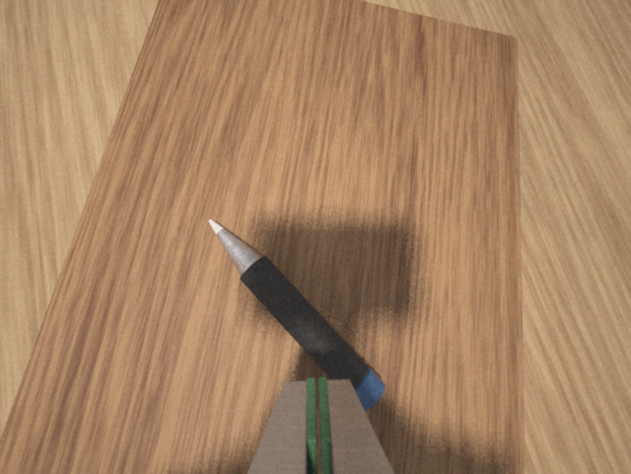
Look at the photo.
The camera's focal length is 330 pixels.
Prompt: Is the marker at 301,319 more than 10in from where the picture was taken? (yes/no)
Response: no

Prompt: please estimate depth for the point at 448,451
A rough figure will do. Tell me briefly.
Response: From where the picture was taken, the point at 448,451 is about 6in away.

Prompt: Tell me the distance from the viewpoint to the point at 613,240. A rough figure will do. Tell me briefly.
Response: The point at 613,240 is at a depth of 7in.

